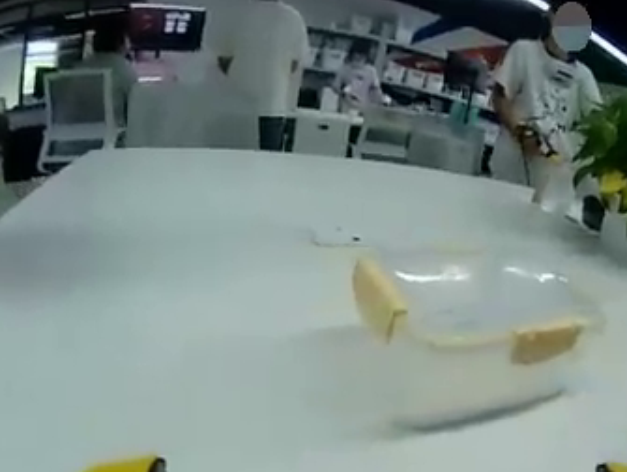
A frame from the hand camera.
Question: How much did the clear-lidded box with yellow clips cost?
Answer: Can't tell from the photo

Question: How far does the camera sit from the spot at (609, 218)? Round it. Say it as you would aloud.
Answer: Sixty-five centimetres

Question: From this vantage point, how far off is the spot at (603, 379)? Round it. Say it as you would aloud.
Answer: Twenty-six centimetres

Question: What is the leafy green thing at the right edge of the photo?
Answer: Plant

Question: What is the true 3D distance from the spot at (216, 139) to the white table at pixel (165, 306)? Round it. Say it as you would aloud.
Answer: One hundred five centimetres

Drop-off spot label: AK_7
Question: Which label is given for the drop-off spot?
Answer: The drop-off spot is labelled AK_7.

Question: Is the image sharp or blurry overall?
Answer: Somewhat blurry

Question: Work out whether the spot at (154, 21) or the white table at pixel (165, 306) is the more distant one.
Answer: The spot at (154, 21)

